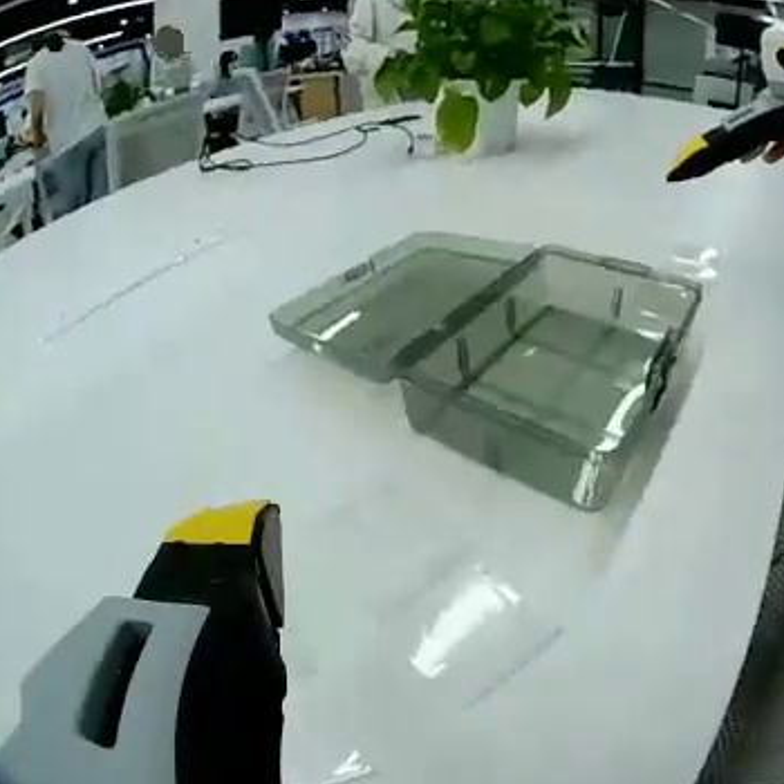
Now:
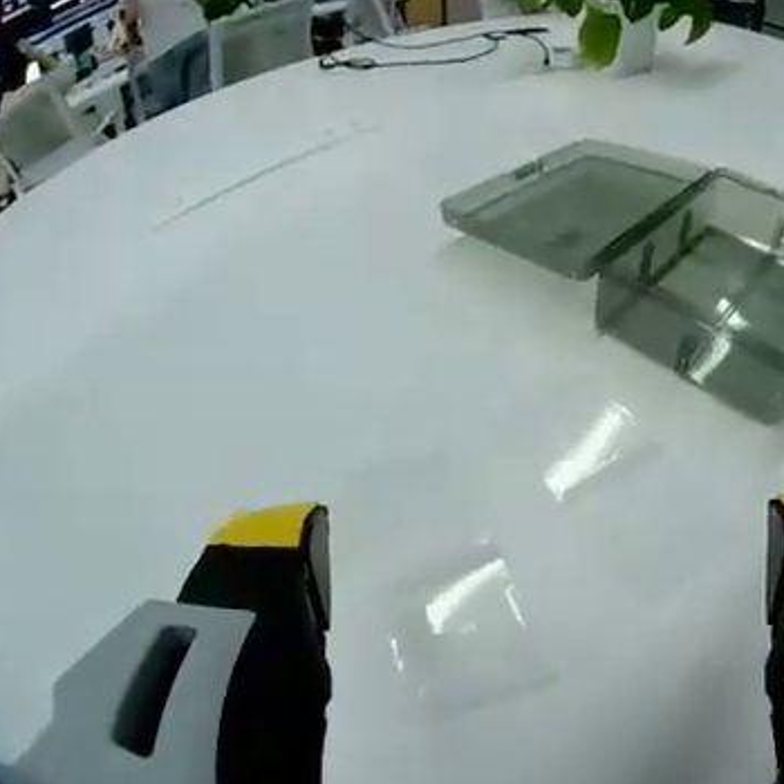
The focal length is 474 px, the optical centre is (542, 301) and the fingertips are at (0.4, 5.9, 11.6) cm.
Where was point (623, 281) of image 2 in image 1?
[436, 381]
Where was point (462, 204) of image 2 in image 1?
[290, 315]
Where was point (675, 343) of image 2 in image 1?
[480, 444]
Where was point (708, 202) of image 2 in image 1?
[538, 282]
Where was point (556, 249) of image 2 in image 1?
[366, 355]
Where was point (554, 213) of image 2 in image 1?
[376, 315]
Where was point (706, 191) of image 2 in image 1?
[533, 272]
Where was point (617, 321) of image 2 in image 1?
[435, 421]
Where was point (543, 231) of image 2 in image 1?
[360, 336]
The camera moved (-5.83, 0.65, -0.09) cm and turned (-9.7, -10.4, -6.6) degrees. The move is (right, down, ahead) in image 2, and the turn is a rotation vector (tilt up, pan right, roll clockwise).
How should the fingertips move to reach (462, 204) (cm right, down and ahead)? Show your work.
In image 1: (290, 315)
Lens distortion: too large to triangulate
Estimated depth ≈ 29.9 cm
Right of the camera = (x - centre x) * depth / focal length = (462 - 542) * 29.9 / 474 = -5.0 cm
Down from the camera = (y - centre y) * depth / focal length = (204 - 301) * 29.9 / 474 = -6.1 cm
Offset = (right, down, depth) - fingertips = (-5.0, -6.1, 29.9) - (0.4, 5.9, 11.6) = (-5.4, -12.0, 18.3) cm
Between the fingers? no
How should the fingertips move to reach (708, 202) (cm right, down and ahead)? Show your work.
In image 1: (538, 282)
Lens distortion: too large to triangulate
Estimated depth ≈ 31.8 cm
Right of the camera ≈ 11.9 cm
Down from the camera ≈ -7.0 cm
Offset = (right, down, depth) - fingertips = (11.9, -7.0, 31.8) - (0.4, 5.9, 11.6) = (11.5, -12.9, 20.2) cm
Between the fingers? no
